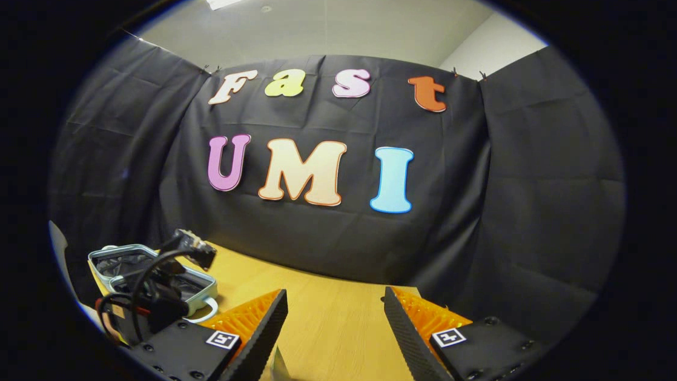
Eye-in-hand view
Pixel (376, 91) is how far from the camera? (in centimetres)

approximately 85.1 centimetres

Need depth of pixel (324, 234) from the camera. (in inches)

approximately 30.6 inches

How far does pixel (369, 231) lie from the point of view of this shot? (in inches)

approximately 30.0 inches

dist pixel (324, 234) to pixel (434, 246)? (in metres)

approximately 0.499 metres

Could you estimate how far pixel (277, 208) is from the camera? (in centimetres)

approximately 81.0 centimetres

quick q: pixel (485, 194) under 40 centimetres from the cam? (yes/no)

no

